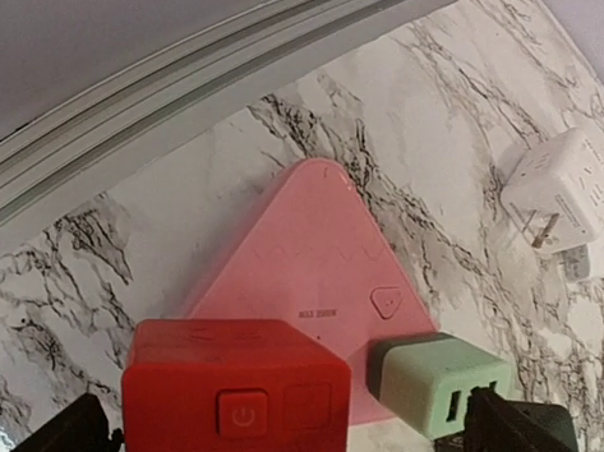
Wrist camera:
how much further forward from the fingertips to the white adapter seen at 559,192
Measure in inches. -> 5.4
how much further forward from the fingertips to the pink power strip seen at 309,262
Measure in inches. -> 3.1
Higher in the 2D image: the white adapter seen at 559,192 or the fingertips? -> the white adapter seen at 559,192
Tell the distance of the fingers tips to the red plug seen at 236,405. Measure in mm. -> 13
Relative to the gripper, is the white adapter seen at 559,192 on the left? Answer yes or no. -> no
